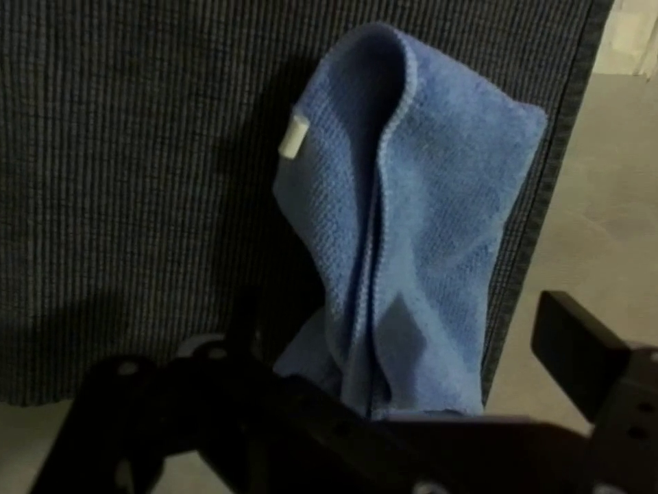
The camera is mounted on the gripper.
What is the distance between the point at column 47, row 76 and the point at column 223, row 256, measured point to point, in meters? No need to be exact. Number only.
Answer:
0.09
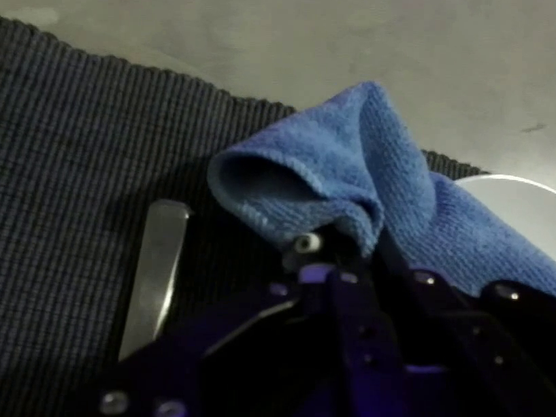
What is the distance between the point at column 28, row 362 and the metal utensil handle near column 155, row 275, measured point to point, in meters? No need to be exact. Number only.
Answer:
0.05
